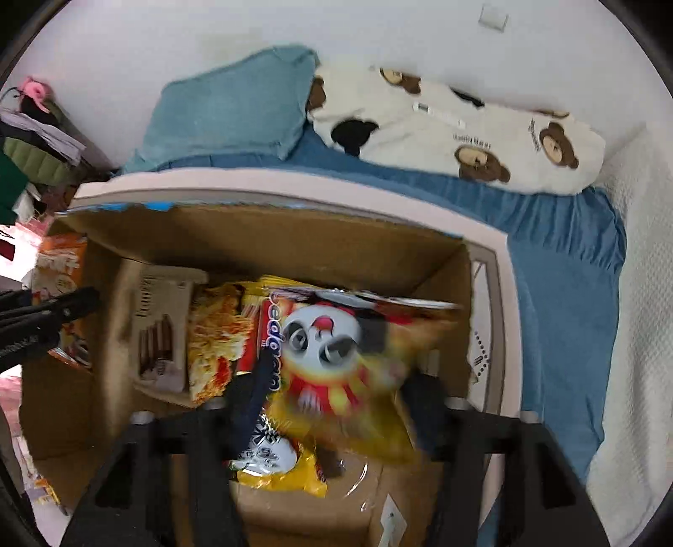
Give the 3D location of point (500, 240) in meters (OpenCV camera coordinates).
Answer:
(0.201, -0.056, 0.262)

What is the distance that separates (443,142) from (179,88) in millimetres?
947

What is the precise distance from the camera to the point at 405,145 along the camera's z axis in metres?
0.60

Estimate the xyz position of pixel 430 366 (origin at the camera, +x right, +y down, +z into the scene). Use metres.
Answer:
(0.059, 0.048, 0.145)

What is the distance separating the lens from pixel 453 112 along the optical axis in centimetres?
56.7

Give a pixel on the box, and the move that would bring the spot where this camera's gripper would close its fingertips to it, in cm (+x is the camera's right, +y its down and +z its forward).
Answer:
(294,244), offset (-2.4, -6.2, 2.1)

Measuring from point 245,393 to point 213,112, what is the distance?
0.87 meters

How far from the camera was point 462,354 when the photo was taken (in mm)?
112

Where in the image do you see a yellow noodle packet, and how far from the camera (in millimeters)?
(210, 341), 179 millimeters

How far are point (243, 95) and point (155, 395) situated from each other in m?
0.82

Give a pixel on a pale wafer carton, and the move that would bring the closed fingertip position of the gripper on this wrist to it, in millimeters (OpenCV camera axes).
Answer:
(162,328), offset (-145, -2, 53)

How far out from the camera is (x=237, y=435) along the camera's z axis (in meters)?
0.07

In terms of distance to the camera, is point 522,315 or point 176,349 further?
point 522,315

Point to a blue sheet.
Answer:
(559, 261)

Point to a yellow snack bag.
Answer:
(336, 353)

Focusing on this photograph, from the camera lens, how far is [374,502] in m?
0.17

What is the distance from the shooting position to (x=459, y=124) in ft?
1.88

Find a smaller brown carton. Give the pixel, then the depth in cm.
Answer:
(303, 508), 16.7 cm

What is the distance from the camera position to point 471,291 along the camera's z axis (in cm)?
11.4

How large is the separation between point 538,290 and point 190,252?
746 millimetres

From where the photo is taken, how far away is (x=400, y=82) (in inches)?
22.24

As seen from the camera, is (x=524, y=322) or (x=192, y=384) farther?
(x=524, y=322)

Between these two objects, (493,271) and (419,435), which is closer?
(419,435)
